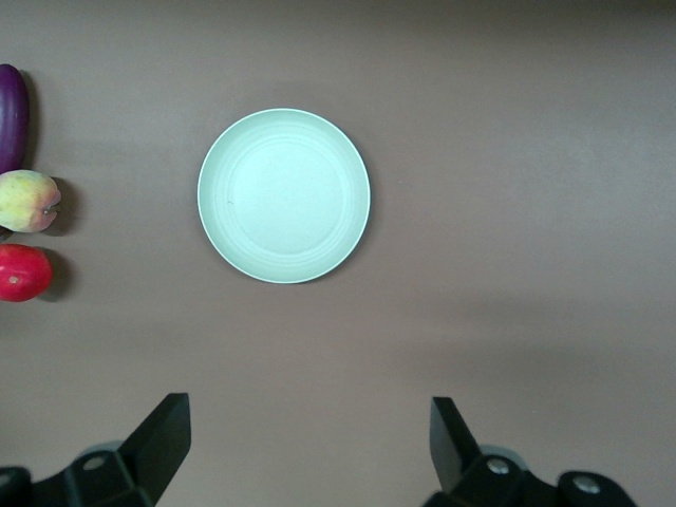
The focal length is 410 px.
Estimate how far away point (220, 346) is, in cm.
58.1
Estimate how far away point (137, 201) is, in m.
0.562
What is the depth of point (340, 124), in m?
0.539
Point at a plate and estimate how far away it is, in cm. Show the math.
Pixel: (285, 190)
Edge pixels: (283, 109), (283, 282)
Apparent size = 282 - 109 = 173 px
True size ≈ 22.6 cm
Depth = focal length × true size / apparent size = 410 × 22.6 / 173 = 53.6 cm
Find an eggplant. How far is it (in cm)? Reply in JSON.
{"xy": [17, 92], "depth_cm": 52.2}
